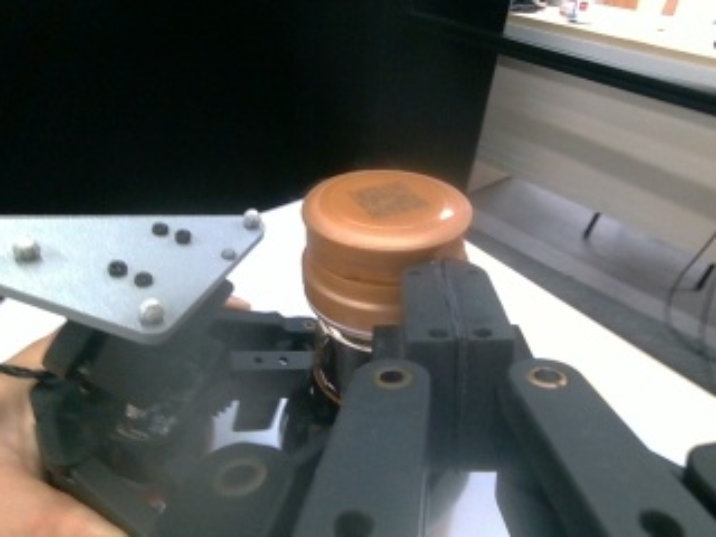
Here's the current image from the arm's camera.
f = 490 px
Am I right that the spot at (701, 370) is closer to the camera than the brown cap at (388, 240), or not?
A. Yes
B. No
B.
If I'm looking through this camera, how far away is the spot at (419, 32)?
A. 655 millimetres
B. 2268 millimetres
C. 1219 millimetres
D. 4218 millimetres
C.
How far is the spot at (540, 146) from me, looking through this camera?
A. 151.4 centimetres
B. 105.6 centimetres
A.
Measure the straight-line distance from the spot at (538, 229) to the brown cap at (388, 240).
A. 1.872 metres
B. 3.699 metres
A.
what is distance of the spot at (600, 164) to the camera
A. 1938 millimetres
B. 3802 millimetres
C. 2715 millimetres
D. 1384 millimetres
D.
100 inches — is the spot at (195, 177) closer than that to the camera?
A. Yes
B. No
A.
